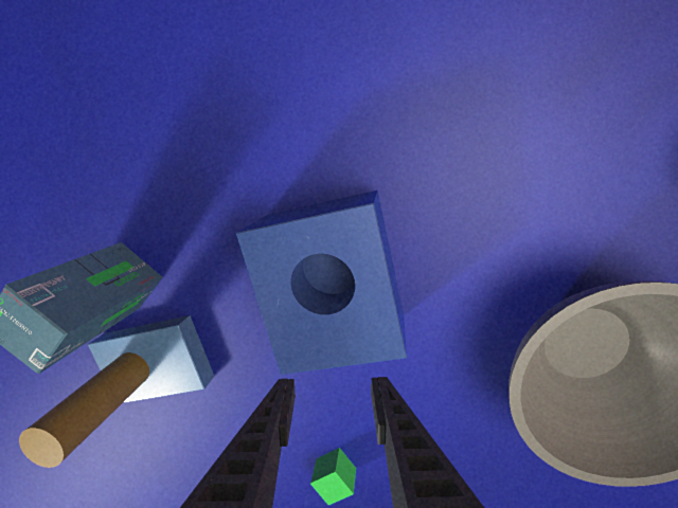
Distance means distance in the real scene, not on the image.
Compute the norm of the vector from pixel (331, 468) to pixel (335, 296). 0.120 meters.
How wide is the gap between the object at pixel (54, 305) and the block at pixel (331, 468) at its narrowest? 0.152 meters.
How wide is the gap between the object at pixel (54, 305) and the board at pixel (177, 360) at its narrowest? 0.012 meters.
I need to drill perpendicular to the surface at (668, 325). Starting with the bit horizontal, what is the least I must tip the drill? 36°.
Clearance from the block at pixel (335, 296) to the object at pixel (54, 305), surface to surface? 0.075 meters.
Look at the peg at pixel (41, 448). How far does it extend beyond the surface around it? 0.064 meters.
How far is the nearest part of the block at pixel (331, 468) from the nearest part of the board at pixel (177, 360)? 0.088 meters.
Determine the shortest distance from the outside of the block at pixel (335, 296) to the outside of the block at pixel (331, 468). 0.086 meters.
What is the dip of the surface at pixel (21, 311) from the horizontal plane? 0°.
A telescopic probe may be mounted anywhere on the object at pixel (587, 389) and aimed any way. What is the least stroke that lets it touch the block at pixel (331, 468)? 0.112 meters.
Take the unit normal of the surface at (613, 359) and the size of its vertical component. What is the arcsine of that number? 89°.
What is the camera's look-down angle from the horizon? 72°.
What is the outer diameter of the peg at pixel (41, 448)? 0.022 meters.
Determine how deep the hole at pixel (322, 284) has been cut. 0.025 meters.
